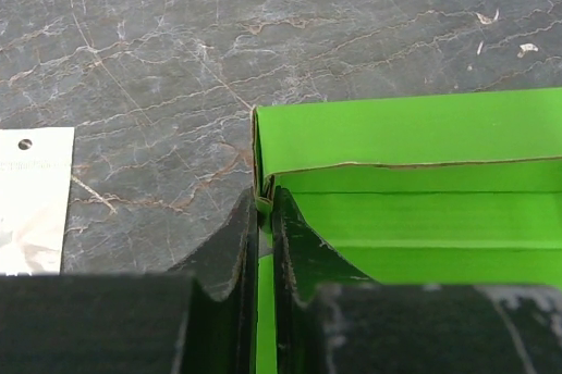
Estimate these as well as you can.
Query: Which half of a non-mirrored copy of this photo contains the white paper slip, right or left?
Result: left
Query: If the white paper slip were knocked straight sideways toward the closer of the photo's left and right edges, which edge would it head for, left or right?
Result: left
